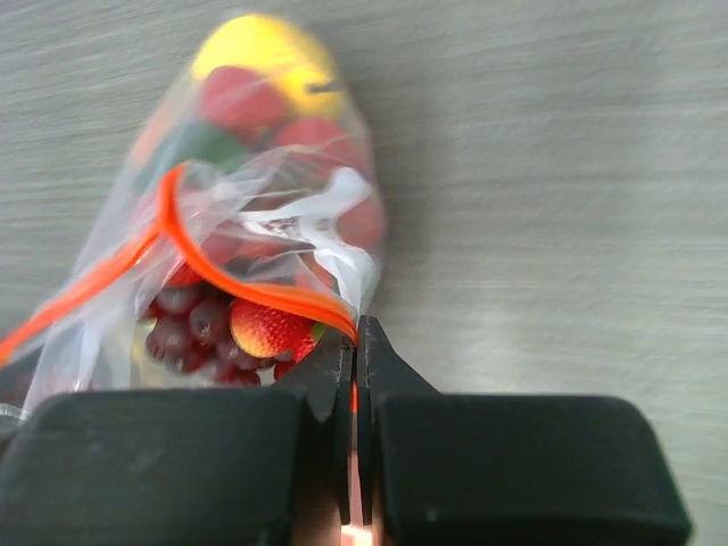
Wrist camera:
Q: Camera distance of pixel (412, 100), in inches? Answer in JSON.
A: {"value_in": 11}
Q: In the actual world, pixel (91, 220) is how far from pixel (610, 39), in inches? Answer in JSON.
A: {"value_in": 16}
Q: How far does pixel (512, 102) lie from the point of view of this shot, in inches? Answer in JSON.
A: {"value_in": 10}
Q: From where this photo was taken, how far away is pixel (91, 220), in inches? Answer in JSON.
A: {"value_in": 15}
